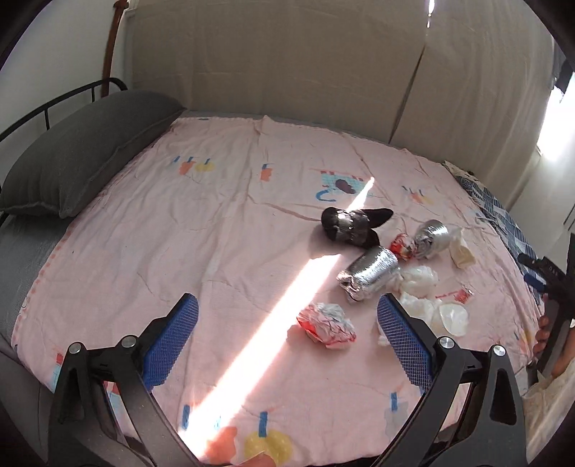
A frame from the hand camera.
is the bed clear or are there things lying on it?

things are lying on it

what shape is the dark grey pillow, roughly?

roughly rectangular

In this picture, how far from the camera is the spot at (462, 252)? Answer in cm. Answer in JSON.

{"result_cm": 33.5}

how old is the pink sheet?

can't tell from the photo

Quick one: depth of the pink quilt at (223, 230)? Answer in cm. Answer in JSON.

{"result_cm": 32.6}

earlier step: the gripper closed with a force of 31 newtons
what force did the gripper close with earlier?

it closed with a force of 31 newtons.

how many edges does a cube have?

twelve edges

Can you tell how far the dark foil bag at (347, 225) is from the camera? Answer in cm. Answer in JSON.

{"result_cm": 32.1}

